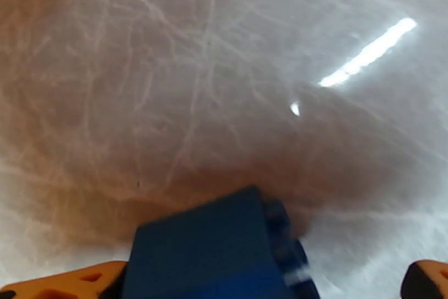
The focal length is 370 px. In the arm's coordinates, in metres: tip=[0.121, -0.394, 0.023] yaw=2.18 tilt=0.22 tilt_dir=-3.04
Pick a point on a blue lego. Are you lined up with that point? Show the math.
Blue lego: at (206, 286)
Spot straight below the gripper: (243, 265)
Gap right in the image ≈ -0.010 m
Gap up in the image ≈ 0.010 m (as if seen from straight overhead; perspective puts the point's pixel below the landing spot)
Image right, in the arm's axes = (cos(yaw), sin(yaw)) = (cos(2.18), sin(2.18)) = (-0.572, 0.820)
Image up, in the arm's axes = (-sin(yaw), cos(yaw)) = (-0.820, -0.572)
Move = gap right × image right + gap up × image up = -0.010 × (-0.572, 0.820) + 0.010 × (-0.820, -0.572) = (-0.002, -0.014) m
Goal = tip + move = (0.121, -0.394) + (-0.002, -0.014) = (0.119, -0.408) m
Length of the move = √((-0.002)² + (-0.014)²) = 0.014 m
Lined up (within 0.02 m)? 0.014 < 0.02, so yes
